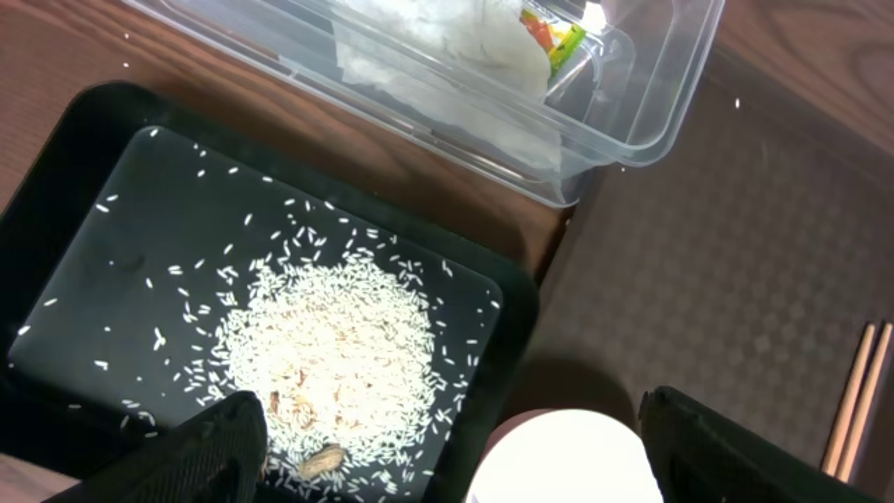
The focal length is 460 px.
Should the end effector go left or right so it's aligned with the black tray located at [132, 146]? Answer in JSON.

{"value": "left"}

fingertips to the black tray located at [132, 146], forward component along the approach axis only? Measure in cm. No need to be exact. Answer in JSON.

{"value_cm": 20}

